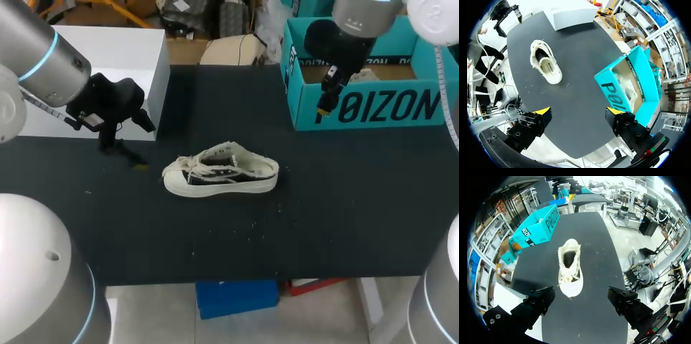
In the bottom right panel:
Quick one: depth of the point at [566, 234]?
~46.8 centimetres.
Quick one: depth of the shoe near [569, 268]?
~24.6 centimetres.
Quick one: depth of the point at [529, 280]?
~32.7 centimetres.
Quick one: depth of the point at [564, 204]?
~103.8 centimetres.
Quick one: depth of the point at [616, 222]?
~160.8 centimetres.
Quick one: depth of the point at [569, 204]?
~107.7 centimetres.
